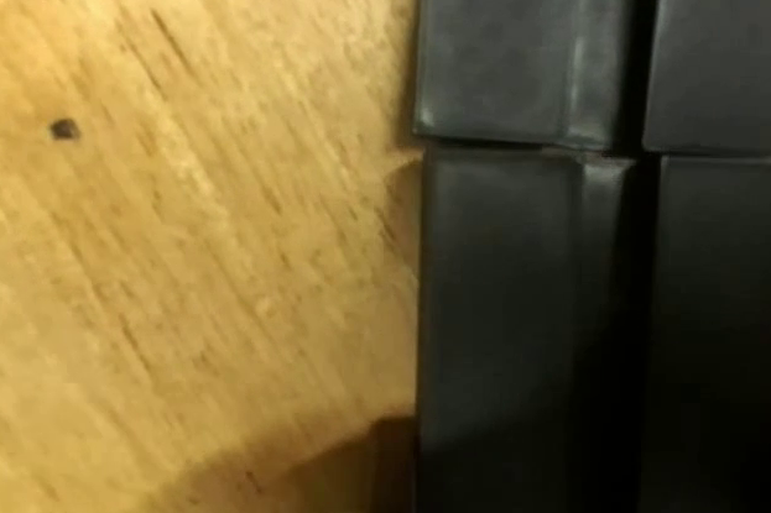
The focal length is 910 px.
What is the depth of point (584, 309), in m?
0.15
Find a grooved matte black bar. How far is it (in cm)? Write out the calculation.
Location: (525, 497)
Edges: (417, 408), (634, 414)
Apparent size = sqrt((634 - 417)^2 + (414 - 408)^2) = 217 px
Physical size ≈ 3.8 cm
Distance from the camera = focal length * physical size / apparent size = 910 * 3.8 / 217 = 15.9 cm
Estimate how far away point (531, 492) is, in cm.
15.4
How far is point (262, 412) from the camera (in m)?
0.17
